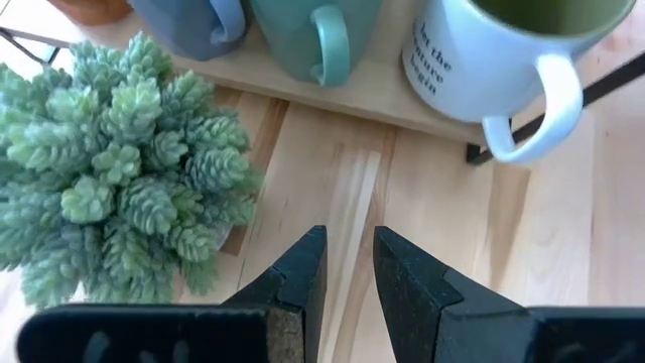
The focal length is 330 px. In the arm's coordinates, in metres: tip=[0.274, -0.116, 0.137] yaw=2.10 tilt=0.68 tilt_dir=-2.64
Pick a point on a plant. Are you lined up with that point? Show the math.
Plant: pixel (120, 160)
Where the gripper would land if lowered vertically: (335, 272)
Offset right in the image: about -0.096 m
Offset up in the image: about 0.038 m
Image right, in the arm's axes = (cos(yaw), sin(yaw)) = (cos(2.10), sin(2.10)) = (-0.505, 0.863)
Image up, in the arm's axes = (-sin(yaw), cos(yaw)) = (-0.863, -0.505)
Move = offset right * image right + offset up * image up = -0.096 * (-0.505, 0.863) + 0.038 * (-0.863, -0.505) = (0.016, -0.102) m
New position = tip + move = (0.274, -0.116) + (0.016, -0.102) = (0.290, -0.218) m
Distance to move = sqrt(0.016^2 + (-0.102)^2) = 0.103 m
Lined up (within 0.02 m)? 0.103 >= 0.02, so no
